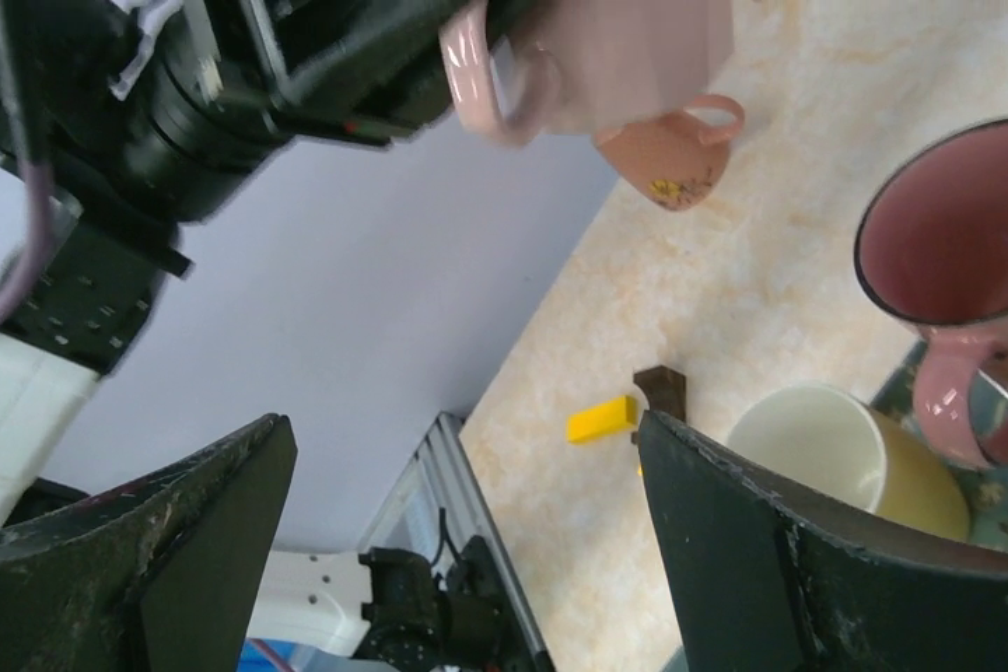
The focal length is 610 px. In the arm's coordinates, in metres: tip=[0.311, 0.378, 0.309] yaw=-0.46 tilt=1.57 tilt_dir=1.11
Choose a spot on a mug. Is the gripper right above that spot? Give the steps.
Mug: at (965, 237)
Spot straight below the gripper: (969, 622)
Gap right in the picture ≈ 0.093 m
Gap up in the picture ≈ 0.128 m
Picture right, in the arm's axes = (cos(yaw), sin(yaw)) = (cos(-0.46), sin(-0.46)) = (0.896, -0.444)
Picture up, in the arm's axes = (-sin(yaw), cos(yaw)) = (0.444, 0.896)
Move = gap right × picture right + gap up × picture up = 0.093 × (0.896, -0.444) + 0.128 × (0.444, 0.896) = (0.140, 0.073) m
Goal = tip + move = (0.311, 0.378) + (0.140, 0.073) = (0.451, 0.451) m
Length of the move = √(0.140² + 0.073²) = 0.158 m
Lined up (within 0.02 m)? 0.158 ≥ 0.02, so no
